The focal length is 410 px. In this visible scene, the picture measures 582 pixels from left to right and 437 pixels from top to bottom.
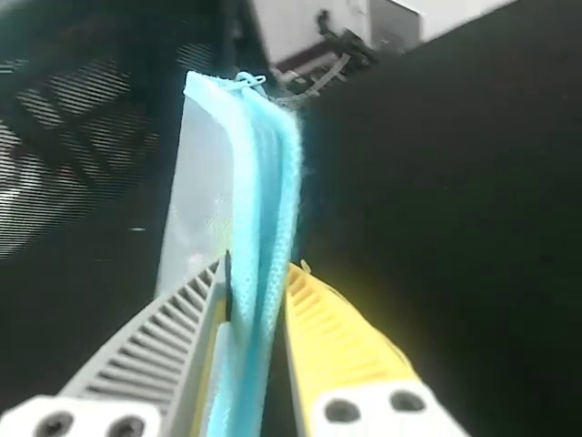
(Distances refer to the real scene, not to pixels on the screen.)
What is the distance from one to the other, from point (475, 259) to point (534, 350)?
0.067 m

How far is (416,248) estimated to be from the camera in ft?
0.995

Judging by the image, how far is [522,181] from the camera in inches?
12.39

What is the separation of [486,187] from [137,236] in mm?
309

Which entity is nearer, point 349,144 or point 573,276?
point 573,276

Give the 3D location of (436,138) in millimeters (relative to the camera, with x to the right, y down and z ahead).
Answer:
(138, -66, 369)

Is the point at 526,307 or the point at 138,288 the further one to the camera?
the point at 138,288

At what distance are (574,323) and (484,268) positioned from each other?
0.058 metres

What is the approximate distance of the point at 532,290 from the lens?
0.855ft

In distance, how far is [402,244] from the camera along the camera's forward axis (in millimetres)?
309

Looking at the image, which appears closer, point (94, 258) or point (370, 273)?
point (370, 273)

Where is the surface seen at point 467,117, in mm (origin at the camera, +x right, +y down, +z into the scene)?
(168, -86, 374)

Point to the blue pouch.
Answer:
(263, 172)

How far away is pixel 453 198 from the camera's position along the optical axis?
32.3 centimetres

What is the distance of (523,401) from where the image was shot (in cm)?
22.4

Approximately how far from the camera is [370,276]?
0.979 ft

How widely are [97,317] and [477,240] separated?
30.5 centimetres

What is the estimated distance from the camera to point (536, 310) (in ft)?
0.826
